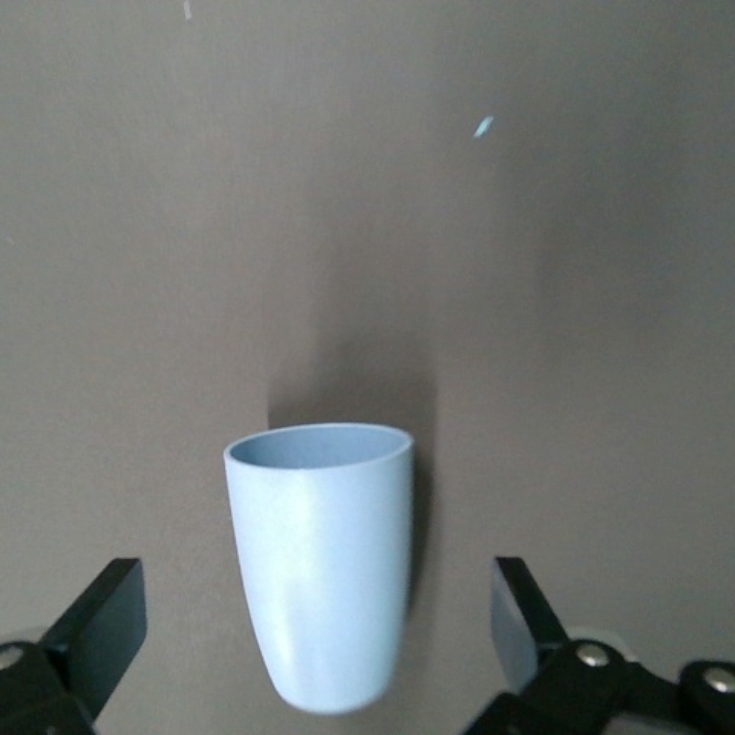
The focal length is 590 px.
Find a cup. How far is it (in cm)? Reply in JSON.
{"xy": [319, 490], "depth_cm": 21.3}
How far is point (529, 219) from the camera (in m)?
0.284
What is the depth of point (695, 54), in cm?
28.0
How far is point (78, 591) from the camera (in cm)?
29.5
